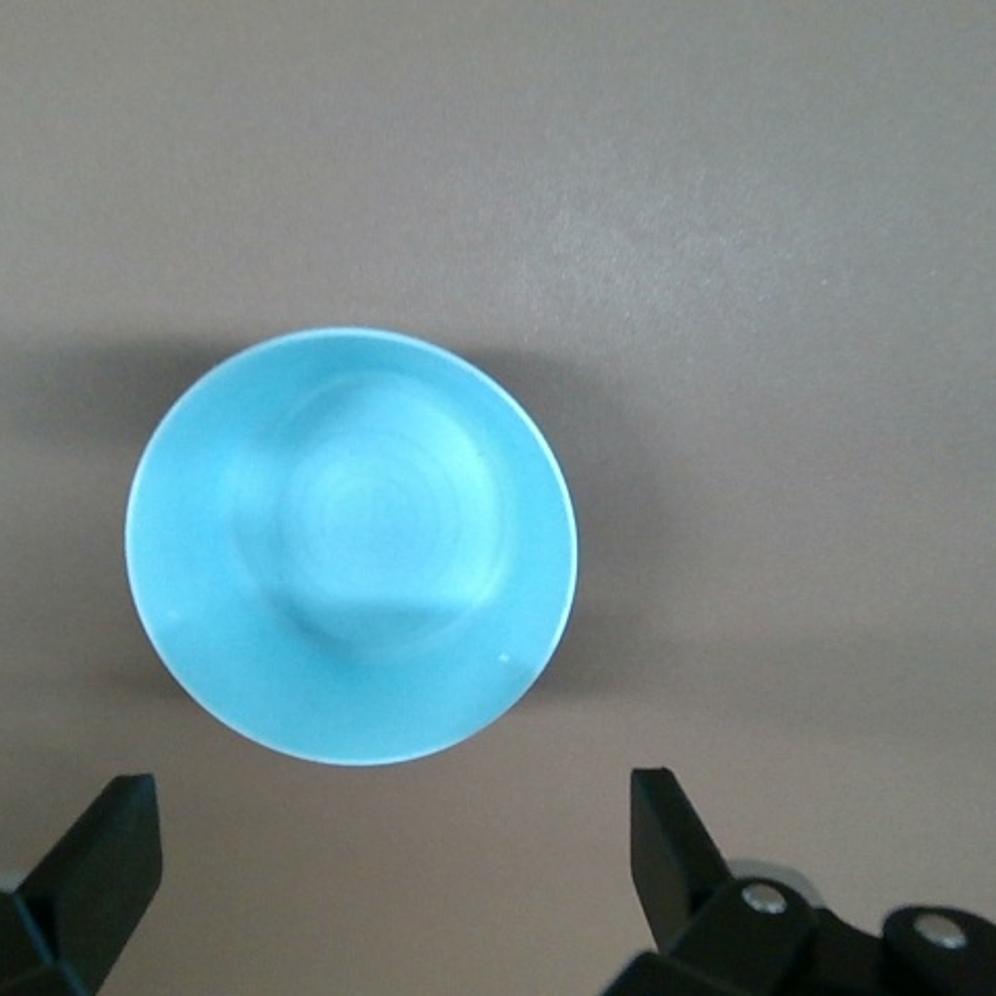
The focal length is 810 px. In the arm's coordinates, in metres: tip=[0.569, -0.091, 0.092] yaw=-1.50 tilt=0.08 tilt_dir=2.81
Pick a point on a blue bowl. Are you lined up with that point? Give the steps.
Blue bowl: pixel (353, 538)
Where the gripper would land: (422, 629)
Gap right in the picture ≈ -0.022 m
Gap up in the picture ≈ 0.030 m
Picture right, in the arm's axes = (cos(yaw), sin(yaw)) = (cos(-1.50), sin(-1.50)) = (0.071, -0.997)
Picture up, in the arm's axes = (-sin(yaw), cos(yaw)) = (0.997, 0.071)
Move = gap right × picture right + gap up × picture up = -0.022 × (0.071, -0.997) + 0.030 × (0.997, 0.071) = (0.028, 0.024) m
New position = tip + move = (0.569, -0.091) + (0.028, 0.024) = (0.597, -0.067) m
Distance to move = √(0.028² + 0.024²) = 0.037 m
Lined up (within 0.02 m)? 0.037 ≥ 0.02, so no
